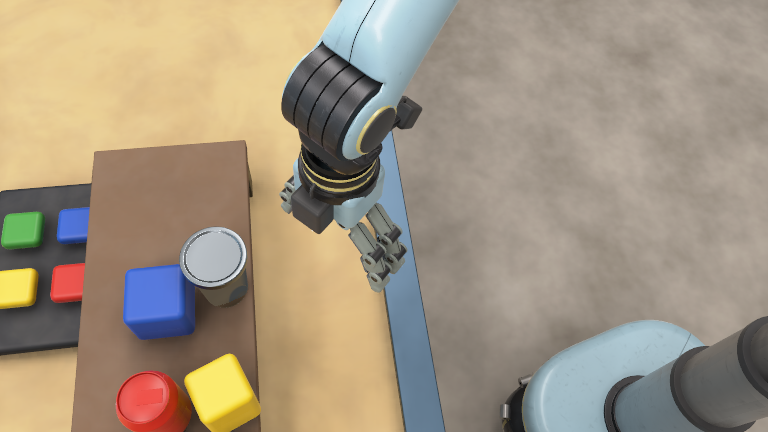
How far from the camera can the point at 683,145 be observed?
214.5cm

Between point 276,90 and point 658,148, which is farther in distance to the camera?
point 658,148

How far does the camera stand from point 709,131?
218.1 centimetres

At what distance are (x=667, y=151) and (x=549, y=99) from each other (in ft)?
1.404

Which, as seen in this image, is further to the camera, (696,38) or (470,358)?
(696,38)

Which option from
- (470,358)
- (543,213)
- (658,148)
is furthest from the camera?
(658,148)

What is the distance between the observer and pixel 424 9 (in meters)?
0.414

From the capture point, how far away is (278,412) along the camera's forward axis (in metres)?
0.799

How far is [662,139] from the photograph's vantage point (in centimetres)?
215.1

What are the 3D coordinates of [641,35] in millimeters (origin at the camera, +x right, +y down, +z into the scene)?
(965, -676, 2373)

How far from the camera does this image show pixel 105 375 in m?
0.713

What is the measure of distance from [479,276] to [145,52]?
1150 millimetres

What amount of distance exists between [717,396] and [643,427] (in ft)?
0.901

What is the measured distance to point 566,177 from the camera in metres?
2.052

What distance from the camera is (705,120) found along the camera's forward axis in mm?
2203

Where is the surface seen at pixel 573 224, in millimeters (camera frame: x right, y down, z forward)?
(590, 26, 1971)

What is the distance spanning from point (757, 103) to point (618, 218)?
0.766 m

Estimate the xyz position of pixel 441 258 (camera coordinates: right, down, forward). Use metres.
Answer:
(0.171, 0.127, 1.886)

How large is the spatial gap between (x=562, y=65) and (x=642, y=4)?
486mm

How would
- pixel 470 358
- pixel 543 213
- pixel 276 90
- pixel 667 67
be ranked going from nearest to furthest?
pixel 276 90 < pixel 470 358 < pixel 543 213 < pixel 667 67

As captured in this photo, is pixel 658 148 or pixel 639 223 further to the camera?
pixel 658 148

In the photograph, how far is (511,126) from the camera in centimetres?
213.3

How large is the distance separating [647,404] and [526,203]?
0.835m
